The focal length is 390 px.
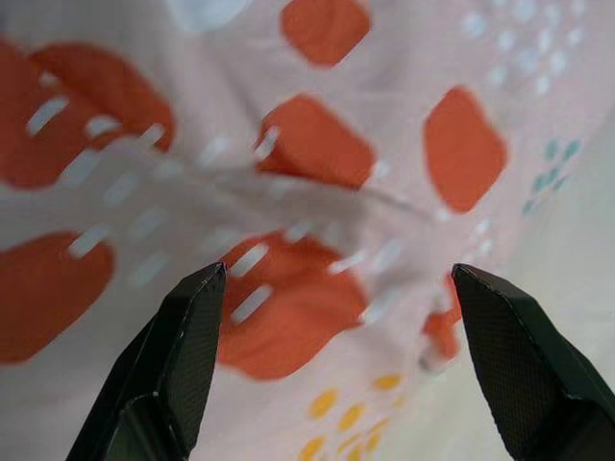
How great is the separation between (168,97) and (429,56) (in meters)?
0.096

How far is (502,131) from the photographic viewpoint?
0.566ft

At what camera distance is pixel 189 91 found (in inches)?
4.90

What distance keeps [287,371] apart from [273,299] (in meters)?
0.028

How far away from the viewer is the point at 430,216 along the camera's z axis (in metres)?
0.159

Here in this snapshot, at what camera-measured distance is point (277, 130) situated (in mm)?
136

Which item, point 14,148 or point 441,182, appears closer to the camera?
point 14,148

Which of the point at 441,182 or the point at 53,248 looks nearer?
the point at 53,248

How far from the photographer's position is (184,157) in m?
0.124

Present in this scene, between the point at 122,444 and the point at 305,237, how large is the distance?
0.285 ft

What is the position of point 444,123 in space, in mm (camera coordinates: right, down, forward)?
(55, -40, 156)

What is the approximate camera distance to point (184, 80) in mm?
124

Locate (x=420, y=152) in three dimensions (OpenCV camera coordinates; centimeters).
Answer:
(4.4, -2.8, 15.2)

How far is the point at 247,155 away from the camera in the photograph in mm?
133

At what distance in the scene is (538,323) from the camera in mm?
78

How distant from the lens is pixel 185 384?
76mm

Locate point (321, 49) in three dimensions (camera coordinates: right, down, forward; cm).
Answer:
(0.5, -6.2, 13.8)

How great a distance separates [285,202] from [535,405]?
9.1 centimetres

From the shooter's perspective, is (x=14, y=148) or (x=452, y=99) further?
(x=452, y=99)

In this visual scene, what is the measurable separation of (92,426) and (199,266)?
2.58 inches

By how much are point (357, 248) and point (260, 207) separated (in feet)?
0.128
